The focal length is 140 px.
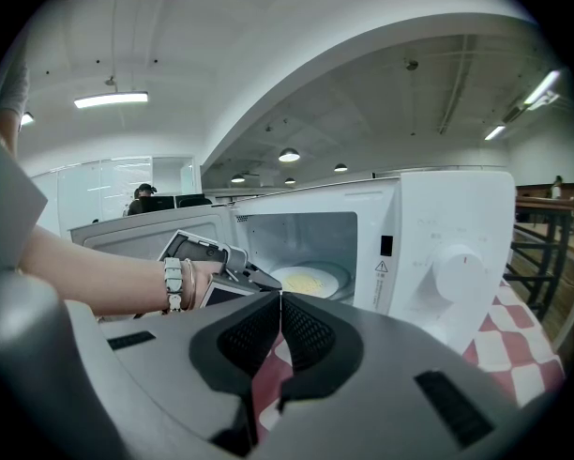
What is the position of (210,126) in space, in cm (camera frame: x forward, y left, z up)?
(217.4, 148.8, 202.3)

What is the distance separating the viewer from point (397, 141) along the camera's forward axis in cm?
342.7

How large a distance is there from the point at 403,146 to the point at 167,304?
576.5 cm

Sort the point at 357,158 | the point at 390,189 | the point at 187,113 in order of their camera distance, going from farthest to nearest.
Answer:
the point at 357,158, the point at 187,113, the point at 390,189

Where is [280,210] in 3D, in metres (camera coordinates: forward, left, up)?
(0.225, 0.010, 0.031)

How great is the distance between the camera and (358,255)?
0.517 ft

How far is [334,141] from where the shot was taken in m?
3.95

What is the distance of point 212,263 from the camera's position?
6.41 inches

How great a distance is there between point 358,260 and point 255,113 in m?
1.89

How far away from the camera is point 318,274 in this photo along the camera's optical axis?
346 mm

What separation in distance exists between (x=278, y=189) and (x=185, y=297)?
6.56 meters

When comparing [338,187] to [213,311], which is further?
[338,187]

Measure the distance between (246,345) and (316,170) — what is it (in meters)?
6.17

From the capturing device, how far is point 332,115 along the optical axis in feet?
8.96

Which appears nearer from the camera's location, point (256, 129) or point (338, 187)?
point (338, 187)

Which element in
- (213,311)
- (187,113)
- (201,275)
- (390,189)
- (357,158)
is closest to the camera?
(213,311)

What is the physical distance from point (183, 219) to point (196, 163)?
131.64 inches

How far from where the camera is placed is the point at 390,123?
9.038 feet

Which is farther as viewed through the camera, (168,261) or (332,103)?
(332,103)

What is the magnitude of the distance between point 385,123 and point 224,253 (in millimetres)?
4795

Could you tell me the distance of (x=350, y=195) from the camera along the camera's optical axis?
0.15m

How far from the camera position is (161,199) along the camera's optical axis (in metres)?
1.13

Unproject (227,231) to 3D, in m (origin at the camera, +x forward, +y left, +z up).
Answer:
(0.326, 0.144, -0.004)
